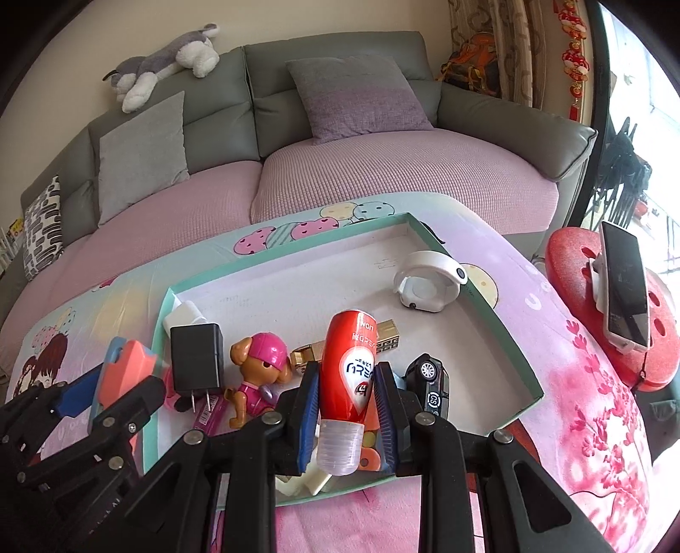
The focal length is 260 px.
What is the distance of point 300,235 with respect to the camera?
328 mm

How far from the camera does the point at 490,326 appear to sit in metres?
0.185

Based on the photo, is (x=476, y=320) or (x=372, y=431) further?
(x=476, y=320)

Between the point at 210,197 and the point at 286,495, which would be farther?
the point at 210,197

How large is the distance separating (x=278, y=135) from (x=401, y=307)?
836 mm

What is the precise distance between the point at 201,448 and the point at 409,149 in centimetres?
66.5

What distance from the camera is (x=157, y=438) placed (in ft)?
0.506

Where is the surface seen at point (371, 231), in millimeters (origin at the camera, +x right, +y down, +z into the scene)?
(29, -76, 280)

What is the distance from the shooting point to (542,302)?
0.208 metres

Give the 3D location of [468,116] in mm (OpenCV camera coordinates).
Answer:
(450, -670, 702)

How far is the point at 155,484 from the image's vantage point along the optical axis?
1.69 inches

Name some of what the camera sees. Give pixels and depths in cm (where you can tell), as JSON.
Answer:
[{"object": "red stool", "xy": [596, 306]}, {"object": "clear cap", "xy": [340, 448]}, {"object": "phone", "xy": [627, 289]}, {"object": "black charger", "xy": [196, 357], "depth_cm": 16.6}, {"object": "white ring-shaped holder", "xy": [427, 282]}, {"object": "black toy car", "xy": [429, 385], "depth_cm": 14.8}]

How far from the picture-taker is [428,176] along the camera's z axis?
0.462m

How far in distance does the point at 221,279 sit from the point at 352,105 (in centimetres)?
69.8

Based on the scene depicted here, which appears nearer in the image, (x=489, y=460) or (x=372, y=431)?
(x=489, y=460)

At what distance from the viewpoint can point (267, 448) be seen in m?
0.065

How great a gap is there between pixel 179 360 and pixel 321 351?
10.8 centimetres

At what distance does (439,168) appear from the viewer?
0.475 metres
